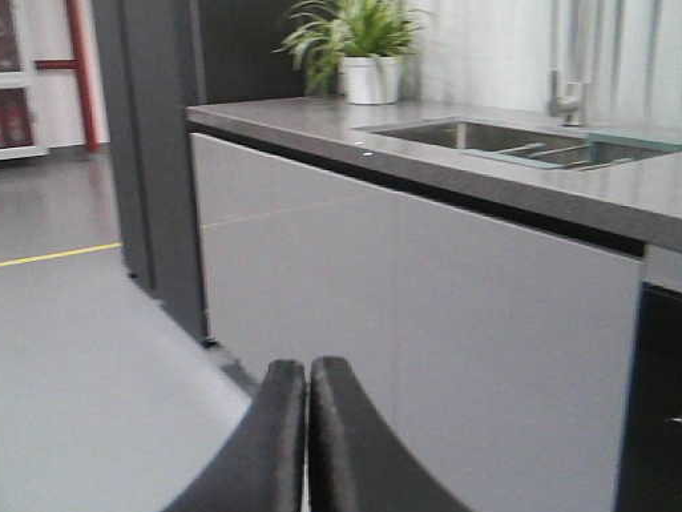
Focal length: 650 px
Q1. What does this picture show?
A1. A dark gripper points towards a counter with pale grey panels, a dark grey top, a metal sink and a leafy green plant in a white pot, with a grey floor to the left.

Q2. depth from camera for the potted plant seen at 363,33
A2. 1.85 m

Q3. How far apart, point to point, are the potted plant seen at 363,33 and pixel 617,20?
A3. 0.67 m

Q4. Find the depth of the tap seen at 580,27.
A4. 1.53 m

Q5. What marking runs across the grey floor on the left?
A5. A thin yellow line runs across the floor.

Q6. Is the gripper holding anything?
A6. No, the gripper isn't holding anything.

